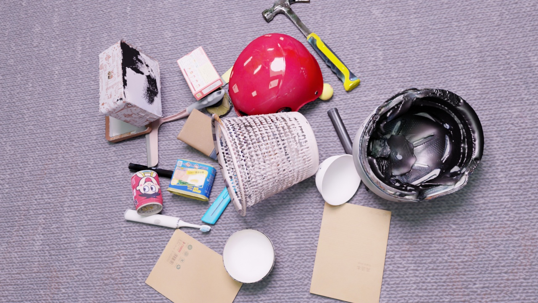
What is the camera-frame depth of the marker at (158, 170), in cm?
98.1
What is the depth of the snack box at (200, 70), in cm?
97.0
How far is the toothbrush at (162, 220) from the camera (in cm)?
93.6
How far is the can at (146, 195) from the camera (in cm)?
93.3
